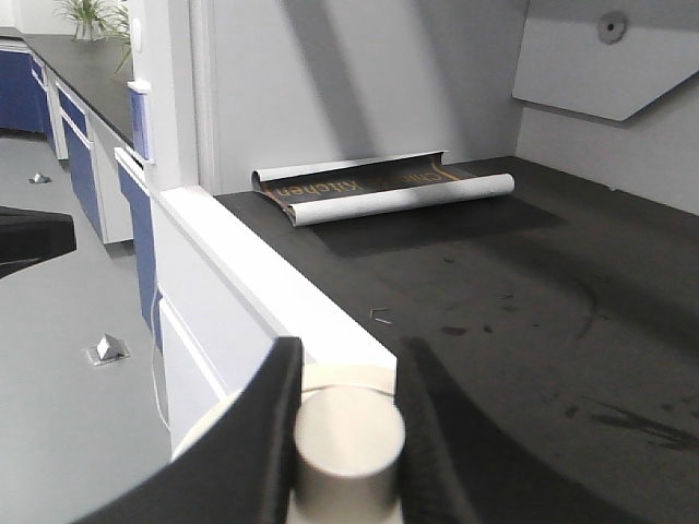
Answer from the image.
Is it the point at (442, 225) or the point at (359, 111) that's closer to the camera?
point at (442, 225)
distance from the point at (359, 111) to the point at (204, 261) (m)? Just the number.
0.450
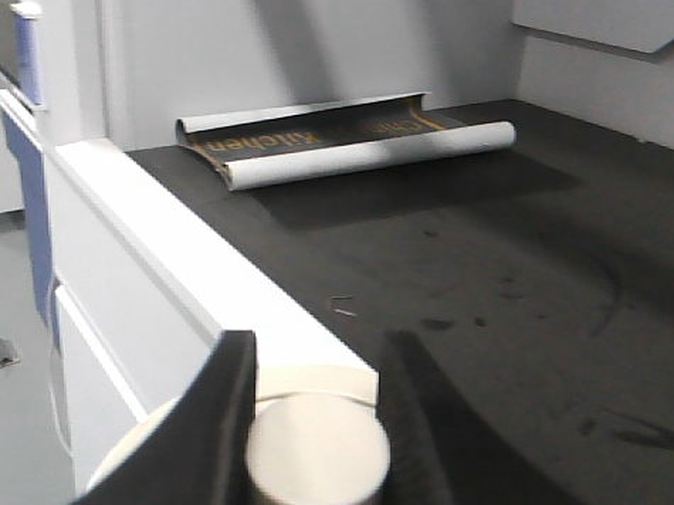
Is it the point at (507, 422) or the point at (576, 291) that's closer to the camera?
point at (507, 422)
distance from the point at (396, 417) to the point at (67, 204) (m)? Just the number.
0.851
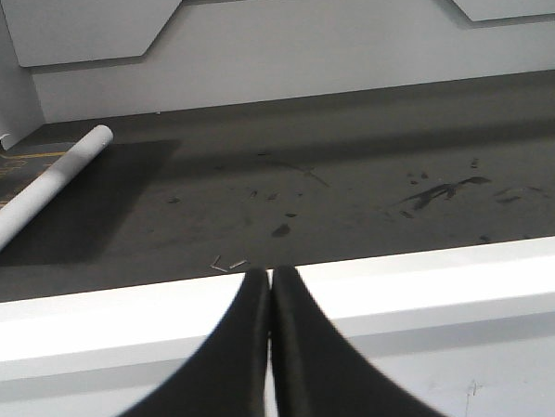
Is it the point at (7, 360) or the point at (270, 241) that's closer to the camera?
point at (7, 360)
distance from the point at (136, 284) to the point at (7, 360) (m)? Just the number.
0.120
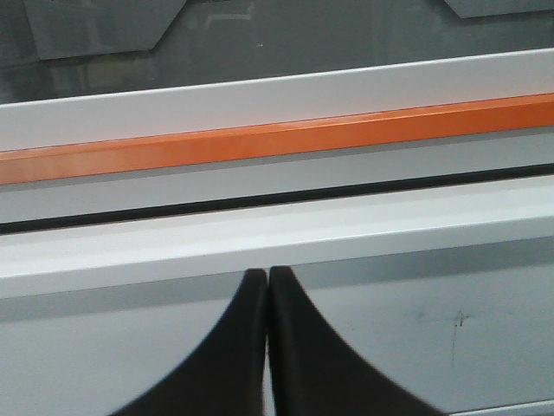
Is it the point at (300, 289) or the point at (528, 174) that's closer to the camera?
point at (300, 289)
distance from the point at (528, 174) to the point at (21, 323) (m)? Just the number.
0.461
